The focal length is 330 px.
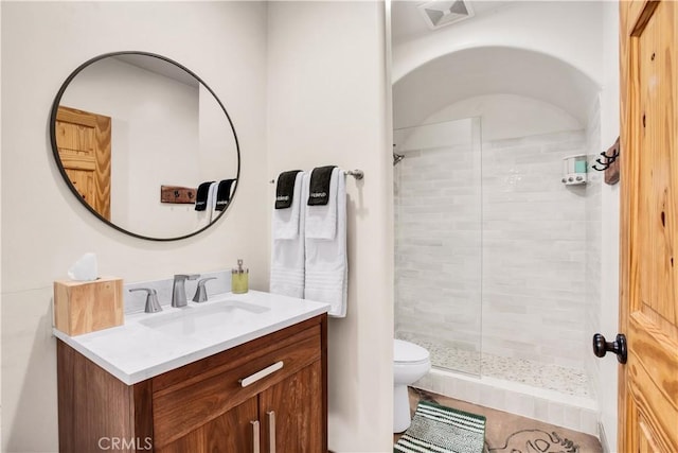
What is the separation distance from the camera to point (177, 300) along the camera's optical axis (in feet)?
4.39

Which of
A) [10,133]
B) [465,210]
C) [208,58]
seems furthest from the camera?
[465,210]

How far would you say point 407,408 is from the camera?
187 centimetres

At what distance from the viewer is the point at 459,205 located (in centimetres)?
271

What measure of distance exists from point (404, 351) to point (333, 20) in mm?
1840

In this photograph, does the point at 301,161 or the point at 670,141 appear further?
the point at 301,161

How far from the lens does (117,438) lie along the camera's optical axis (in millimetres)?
809

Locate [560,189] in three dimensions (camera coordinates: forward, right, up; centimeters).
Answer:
(240, 164, 27)

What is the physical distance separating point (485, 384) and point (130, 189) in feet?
7.33

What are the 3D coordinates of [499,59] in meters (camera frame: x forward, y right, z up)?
(2.12, 1.04, 1.08)

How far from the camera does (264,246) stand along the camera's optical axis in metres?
1.81

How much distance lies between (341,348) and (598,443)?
1461 millimetres

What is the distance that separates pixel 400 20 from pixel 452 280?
6.42 feet

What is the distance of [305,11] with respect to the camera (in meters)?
1.67

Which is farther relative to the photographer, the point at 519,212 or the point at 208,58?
the point at 519,212

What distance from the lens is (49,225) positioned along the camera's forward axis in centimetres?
108

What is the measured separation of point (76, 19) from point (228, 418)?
1.43 m

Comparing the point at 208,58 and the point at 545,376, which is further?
the point at 545,376

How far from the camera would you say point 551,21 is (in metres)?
1.83

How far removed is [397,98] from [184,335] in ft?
7.30

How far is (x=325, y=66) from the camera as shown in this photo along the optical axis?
62.7 inches

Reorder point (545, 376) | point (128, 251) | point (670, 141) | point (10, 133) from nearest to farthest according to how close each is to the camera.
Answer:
1. point (670, 141)
2. point (10, 133)
3. point (128, 251)
4. point (545, 376)

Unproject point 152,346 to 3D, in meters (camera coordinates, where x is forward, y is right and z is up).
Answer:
(0.91, -0.52, -0.33)
